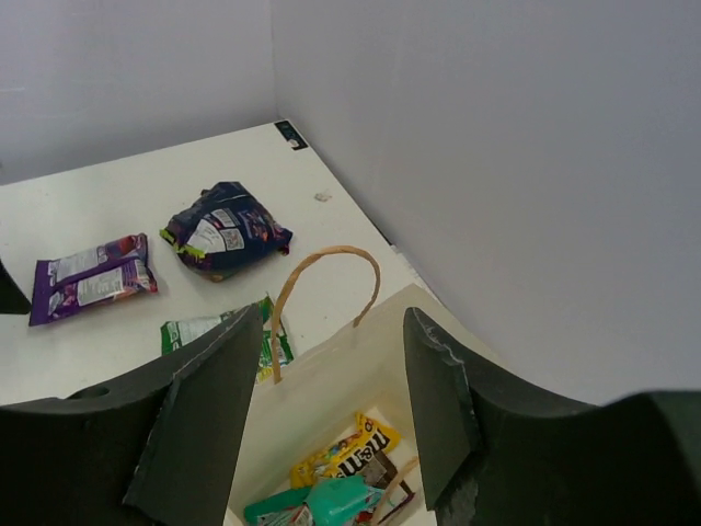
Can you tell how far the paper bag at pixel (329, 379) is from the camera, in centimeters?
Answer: The depth is 38.6 centimeters.
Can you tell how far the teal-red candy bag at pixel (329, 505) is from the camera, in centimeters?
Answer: The depth is 40.1 centimeters.
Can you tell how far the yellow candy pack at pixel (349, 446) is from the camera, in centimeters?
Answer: The depth is 50.5 centimeters.
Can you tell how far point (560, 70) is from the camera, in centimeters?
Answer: The depth is 38.5 centimeters.
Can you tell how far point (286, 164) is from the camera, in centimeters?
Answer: The depth is 86.4 centimeters.
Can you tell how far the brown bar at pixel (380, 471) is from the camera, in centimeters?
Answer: The depth is 49.2 centimeters.
